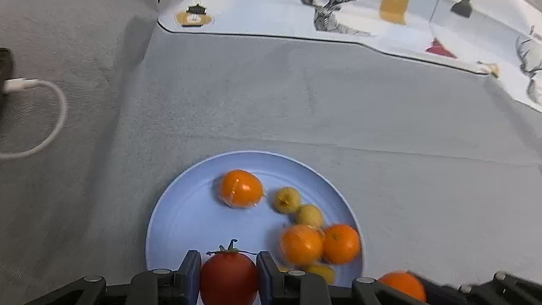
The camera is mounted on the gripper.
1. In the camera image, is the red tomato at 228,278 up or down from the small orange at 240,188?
Down
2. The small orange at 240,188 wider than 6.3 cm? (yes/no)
No
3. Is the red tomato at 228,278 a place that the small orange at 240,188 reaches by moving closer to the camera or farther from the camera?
Closer
